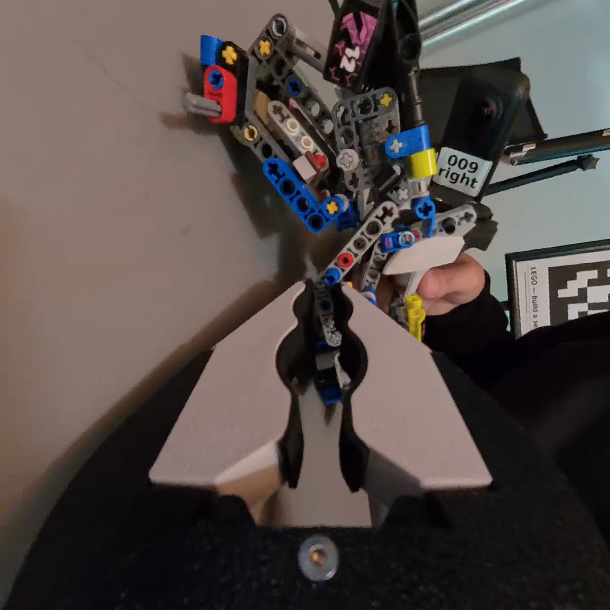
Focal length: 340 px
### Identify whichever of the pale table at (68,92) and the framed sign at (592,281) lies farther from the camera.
the framed sign

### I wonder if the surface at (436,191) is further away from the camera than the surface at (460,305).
no

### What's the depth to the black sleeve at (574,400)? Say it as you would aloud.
twenty-six centimetres

